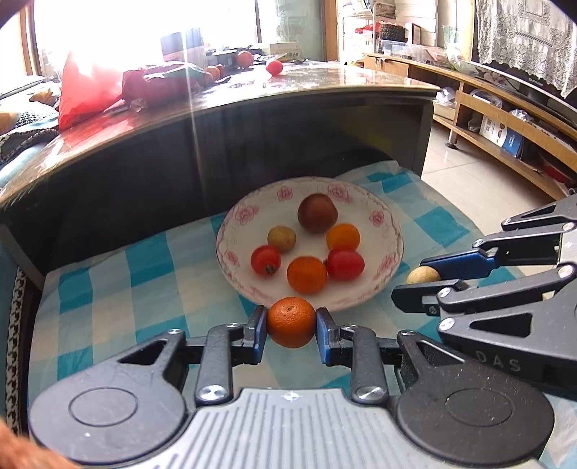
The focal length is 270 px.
From where the picture was taken, the spot at pixel column 200, row 311 is about 24.1 centimetres away.
Between the spot at pixel column 311, row 382 and the spot at pixel column 513, row 310, the object deeper in the scene is the spot at pixel column 311, row 382.
The estimated depth of the spot at pixel column 205, row 351 from the camera is 8.3 centimetres.
When the spot at pixel column 364, row 274 and the spot at pixel column 346, row 24 are compared by distance to the camera, the closer is the spot at pixel column 364, row 274.
From the lens, the spot at pixel column 229, row 229 is about 27.4 centimetres away.
Between the spot at pixel column 364, row 274 and the spot at pixel column 346, row 24, the distance is 236.4 centimetres.
